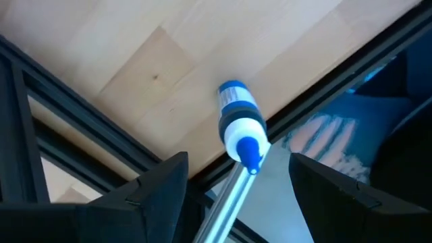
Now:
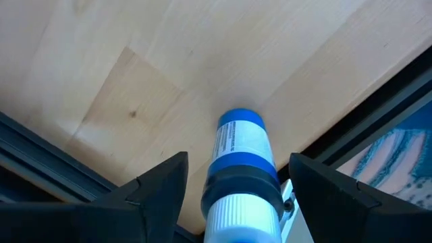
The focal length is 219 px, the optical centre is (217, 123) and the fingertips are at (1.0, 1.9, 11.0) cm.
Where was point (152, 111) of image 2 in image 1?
[170, 76]
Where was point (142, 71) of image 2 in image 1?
[168, 46]
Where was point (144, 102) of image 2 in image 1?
[165, 70]
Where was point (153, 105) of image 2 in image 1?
[172, 72]
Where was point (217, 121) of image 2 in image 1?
[218, 88]
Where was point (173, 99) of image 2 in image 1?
[188, 69]
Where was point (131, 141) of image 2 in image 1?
[149, 98]
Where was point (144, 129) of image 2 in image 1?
[161, 90]
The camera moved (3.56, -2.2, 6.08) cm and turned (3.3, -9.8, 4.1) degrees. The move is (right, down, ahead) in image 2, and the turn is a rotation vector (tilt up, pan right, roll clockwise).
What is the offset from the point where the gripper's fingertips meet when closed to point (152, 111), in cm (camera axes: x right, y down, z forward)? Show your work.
Match in image 1: (170, 76)
Lens distortion: small
Corrected for the turn = (170, 76) rotated by (-3.3, 9.8, -4.1) degrees = (206, 92)
Parallax in x = 206 - 152 = 54 px
Pixels from centre = 206 - 217 = -11 px
Depth = (focal length * move right - pixels from centre * move ahead) / parallax = (219 * 3.56 - (-11) * 6.08) / 54 = (779.64 - (-66.88)) / 54 = 846.52 / 54 = 15.7 cm
Right of the camera = (x - centre x) * depth / focal length = (152 - 217) * 15.7 / 219 = -4.7 cm
Down from the camera = (y - centre y) * depth / focal length = (111 - 123) * 15.7 / 219 = -0.9 cm
From the fingertips = (right, down, depth) - fingertips = (-4.7, -0.9, 15.7) - (1.0, 1.9, 11.0) = (-5.7, -2.8, 4.7) cm
Between the fingers? no
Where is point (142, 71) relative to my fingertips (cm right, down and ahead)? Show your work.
Match in image 1: (168, 46)
Lens distortion: small
Corrected for the turn = (168, 46) rotated by (-3.3, 9.8, -4.1) degrees = (202, 64)
Parallax in x = 202 - 142 = 60 px
Pixels from centre = 202 - 217 = -15 px
Depth = (focal length * move right - pixels from centre * move ahead) / parallax = (219 * 3.56 - (-15) * 6.08) / 60 = (779.64 - (-91.2)) / 60 = 870.84 / 60 = 14.5 cm
Right of the camera = (x - centre x) * depth / focal length = (142 - 217) * 14.5 / 219 = -5.0 cm
Down from the camera = (y - centre y) * depth / focal length = (71 - 123) * 14.5 / 219 = -3.4 cm
From the fingertips = (right, down, depth) - fingertips = (-5.0, -3.4, 14.5) - (1.0, 1.9, 11.0) = (-6.0, -5.3, 3.5) cm
Between the fingers? no
